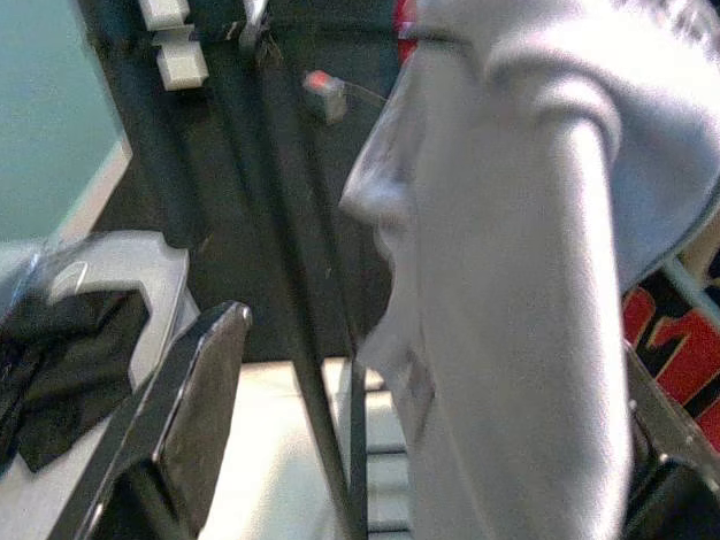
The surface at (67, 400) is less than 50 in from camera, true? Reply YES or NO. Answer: YES
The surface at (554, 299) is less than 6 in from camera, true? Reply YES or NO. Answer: YES
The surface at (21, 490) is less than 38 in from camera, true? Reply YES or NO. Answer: YES
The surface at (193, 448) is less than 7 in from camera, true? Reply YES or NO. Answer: YES
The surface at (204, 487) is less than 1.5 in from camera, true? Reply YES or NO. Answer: NO
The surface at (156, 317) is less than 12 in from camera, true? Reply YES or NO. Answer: NO
